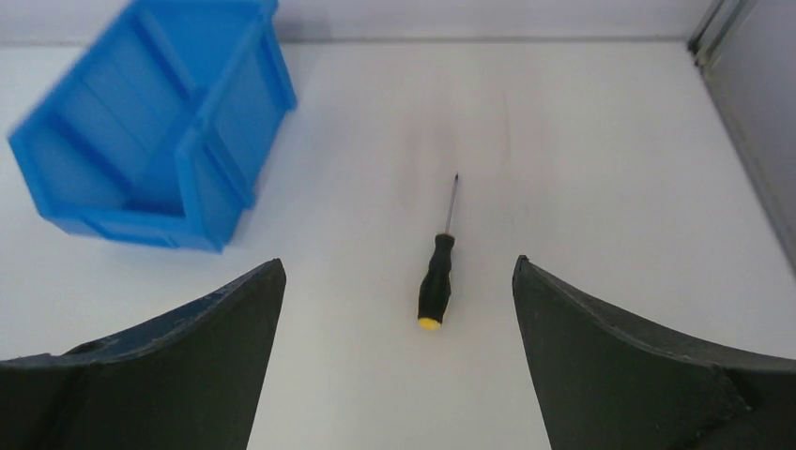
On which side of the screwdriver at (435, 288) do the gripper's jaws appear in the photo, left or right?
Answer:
left
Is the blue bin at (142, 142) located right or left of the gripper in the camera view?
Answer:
left
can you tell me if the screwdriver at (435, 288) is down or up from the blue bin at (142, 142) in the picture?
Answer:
down
